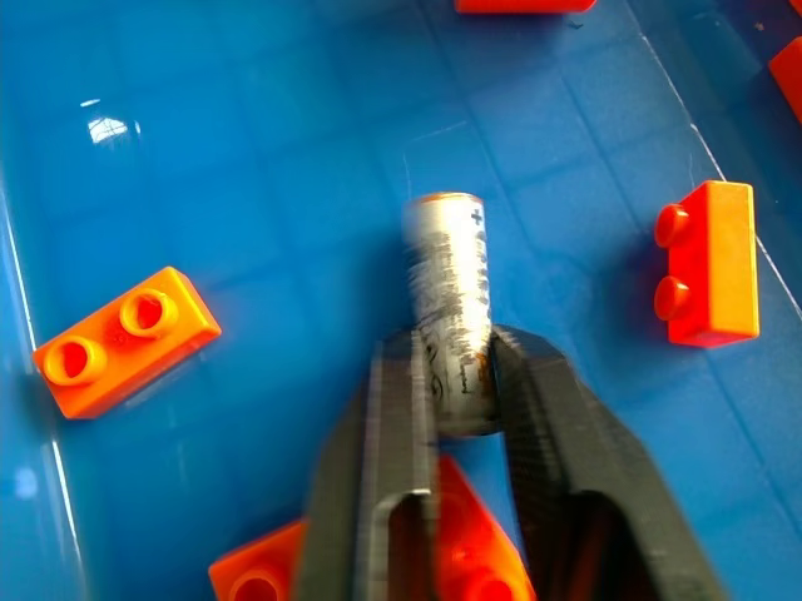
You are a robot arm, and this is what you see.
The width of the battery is 14mm.
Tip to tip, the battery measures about 46mm.
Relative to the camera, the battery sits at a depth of 95mm.
